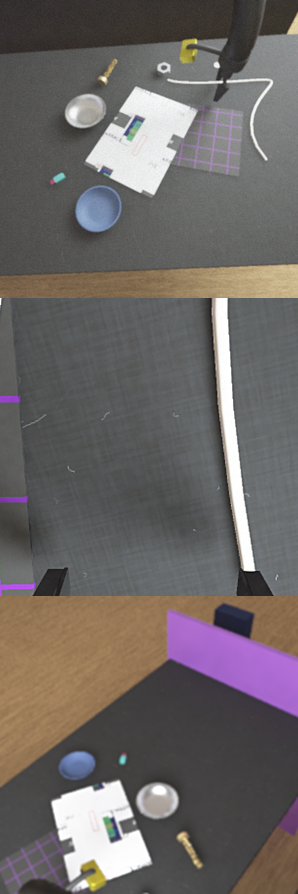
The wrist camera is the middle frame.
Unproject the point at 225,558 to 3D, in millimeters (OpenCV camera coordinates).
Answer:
(35, 51, 166)

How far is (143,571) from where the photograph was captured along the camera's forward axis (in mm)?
166

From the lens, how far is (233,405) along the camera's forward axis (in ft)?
0.482

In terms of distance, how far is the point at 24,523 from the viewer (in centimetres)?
15.4

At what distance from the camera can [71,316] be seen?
13.5cm

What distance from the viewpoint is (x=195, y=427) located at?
0.488 feet

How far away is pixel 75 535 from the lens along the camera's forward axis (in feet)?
0.523

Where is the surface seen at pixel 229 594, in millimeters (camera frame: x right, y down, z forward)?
(38, 69, 171)

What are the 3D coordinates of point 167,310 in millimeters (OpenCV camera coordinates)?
(7, -52, 136)

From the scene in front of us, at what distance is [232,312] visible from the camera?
137 millimetres

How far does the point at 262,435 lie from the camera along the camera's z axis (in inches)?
5.94

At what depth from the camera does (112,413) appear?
146 millimetres
